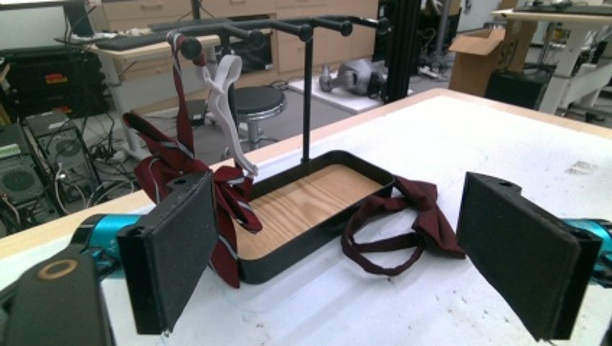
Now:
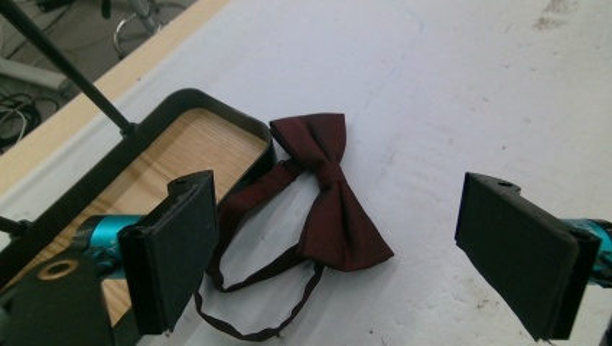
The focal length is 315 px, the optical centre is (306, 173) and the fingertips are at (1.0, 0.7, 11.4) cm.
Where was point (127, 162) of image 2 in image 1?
[295, 179]
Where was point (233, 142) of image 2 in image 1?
[363, 183]
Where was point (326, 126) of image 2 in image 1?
[426, 185]
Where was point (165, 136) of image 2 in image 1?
[320, 172]
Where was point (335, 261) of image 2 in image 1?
[435, 237]
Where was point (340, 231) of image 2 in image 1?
[437, 227]
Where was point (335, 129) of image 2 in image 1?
[431, 188]
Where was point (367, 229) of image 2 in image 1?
[453, 234]
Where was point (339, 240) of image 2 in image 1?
[437, 230]
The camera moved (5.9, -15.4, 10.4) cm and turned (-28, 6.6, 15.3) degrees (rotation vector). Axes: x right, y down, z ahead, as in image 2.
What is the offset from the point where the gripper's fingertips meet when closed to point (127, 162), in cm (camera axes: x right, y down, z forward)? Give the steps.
In image 1: (295, 179)
Lens distortion: small
Corrected for the turn = (295, 179) rotated by (28, -6.6, -15.3) degrees = (234, 23)
Disparity in y = 23 - 162 = -139 px
Pixels from centre = 23 - 173 = -150 px
Depth = (focal length * move down - pixels from centre * move ahead) / disparity = (315 * (-15.4) - (-150) * 10.4) / (-139) = (-4851 - (-1560)) / (-139) = -3291 / (-139) = 23.7 cm
Right of the camera = (x - centre x) * depth / focal length = (127 - 306) * 23.7 / 315 = -13.5 cm
Down from the camera = (y - centre y) * depth / focal length = (162 - 173) * 23.7 / 315 = -0.8 cm
From the fingertips = (right, down, depth) - fingertips = (-13.5, -0.8, 23.7) - (1.0, 0.7, 11.4) = (-14.5, -1.5, 12.3) cm
Would closing now pinch that exact spot? no
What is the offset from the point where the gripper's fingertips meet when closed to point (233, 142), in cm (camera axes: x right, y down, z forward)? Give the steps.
In image 1: (363, 183)
Lens distortion: small
Corrected for the turn = (363, 183) rotated by (28, -6.6, -15.3) degrees = (309, 8)
Disparity in y = 8 - 142 = -134 px
Pixels from centre = 8 - 173 = -165 px
Depth = (focal length * move down - pixels from centre * move ahead) / disparity = (315 * (-15.4) - (-165) * 10.4) / (-134) = (-4851 - (-1716)) / (-134) = -3135 / (-134) = 23.4 cm
Right of the camera = (x - centre x) * depth / focal length = (233 - 306) * 23.4 / 315 = -5.4 cm
Down from the camera = (y - centre y) * depth / focal length = (142 - 173) * 23.4 / 315 = -2.3 cm
From the fingertips = (right, down, depth) - fingertips = (-5.4, -2.3, 23.4) - (1.0, 0.7, 11.4) = (-6.4, -3.0, 12.0) cm
Would closing now pinch that exact spot? no
